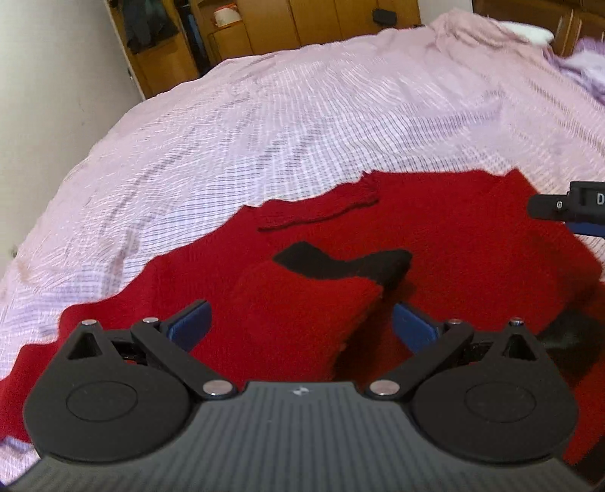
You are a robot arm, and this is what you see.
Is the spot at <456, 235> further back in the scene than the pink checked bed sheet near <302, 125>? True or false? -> False.
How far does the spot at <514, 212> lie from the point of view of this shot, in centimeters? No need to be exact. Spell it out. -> Twenty-one centimetres.
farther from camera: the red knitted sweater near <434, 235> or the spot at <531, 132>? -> The spot at <531, 132>.
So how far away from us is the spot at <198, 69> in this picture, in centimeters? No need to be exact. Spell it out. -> Two hundred forty centimetres.
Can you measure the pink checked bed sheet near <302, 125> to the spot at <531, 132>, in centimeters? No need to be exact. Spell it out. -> Thirty-eight centimetres.
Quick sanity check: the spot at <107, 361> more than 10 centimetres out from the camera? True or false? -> False.
